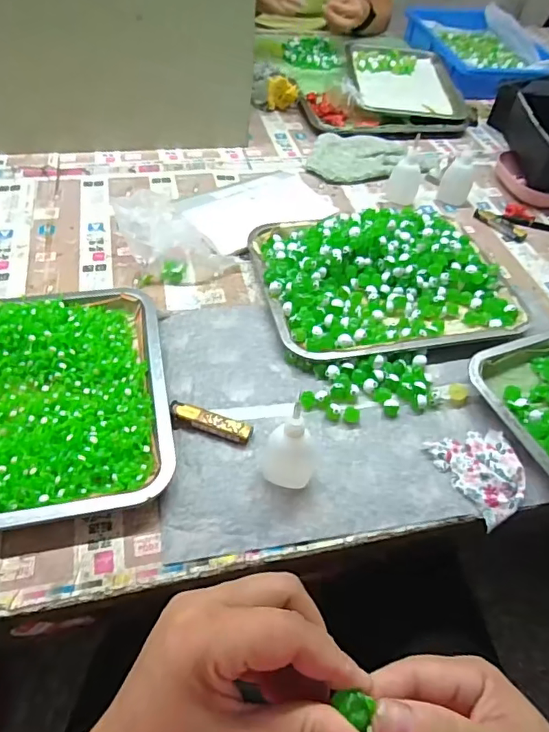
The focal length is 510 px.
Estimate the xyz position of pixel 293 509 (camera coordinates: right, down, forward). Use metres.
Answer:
(0.016, 0.121, 0.432)

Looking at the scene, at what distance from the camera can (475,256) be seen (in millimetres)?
643

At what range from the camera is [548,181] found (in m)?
0.743

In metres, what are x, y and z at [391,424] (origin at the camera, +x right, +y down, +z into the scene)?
(0.114, 0.057, 0.502)

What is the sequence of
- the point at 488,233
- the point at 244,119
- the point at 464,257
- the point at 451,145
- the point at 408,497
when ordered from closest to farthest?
the point at 408,497
the point at 464,257
the point at 488,233
the point at 244,119
the point at 451,145

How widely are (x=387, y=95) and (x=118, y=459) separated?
0.861 m

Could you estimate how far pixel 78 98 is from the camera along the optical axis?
31.91 inches

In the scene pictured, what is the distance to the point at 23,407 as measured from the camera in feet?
1.520

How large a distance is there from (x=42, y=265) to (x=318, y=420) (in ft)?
1.239

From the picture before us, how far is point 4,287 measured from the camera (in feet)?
1.893

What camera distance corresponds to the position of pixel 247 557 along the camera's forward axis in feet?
1.329

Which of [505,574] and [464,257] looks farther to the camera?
[505,574]

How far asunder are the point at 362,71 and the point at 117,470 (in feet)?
3.069

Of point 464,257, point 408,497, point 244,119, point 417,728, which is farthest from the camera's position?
point 244,119

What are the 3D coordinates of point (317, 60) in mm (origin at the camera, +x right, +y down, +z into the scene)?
(88, -626, 1053)

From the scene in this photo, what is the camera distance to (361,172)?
791 millimetres

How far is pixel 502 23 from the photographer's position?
1149 mm

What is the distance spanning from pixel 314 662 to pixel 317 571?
25.7cm

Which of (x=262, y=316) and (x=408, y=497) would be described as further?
(x=262, y=316)

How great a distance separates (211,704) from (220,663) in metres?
0.015

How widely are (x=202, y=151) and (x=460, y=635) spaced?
2.409 feet

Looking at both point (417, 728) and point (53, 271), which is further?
point (53, 271)

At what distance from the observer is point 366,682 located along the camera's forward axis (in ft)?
0.726
